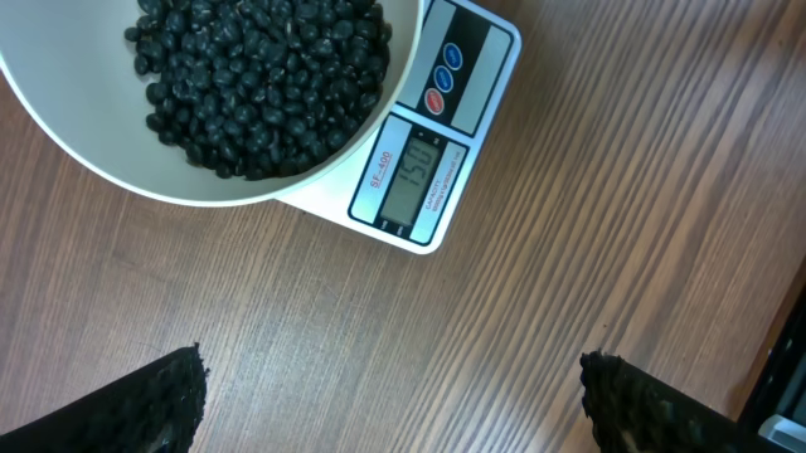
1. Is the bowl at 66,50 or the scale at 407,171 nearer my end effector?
The scale.
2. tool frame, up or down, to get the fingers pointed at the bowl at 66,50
Up.
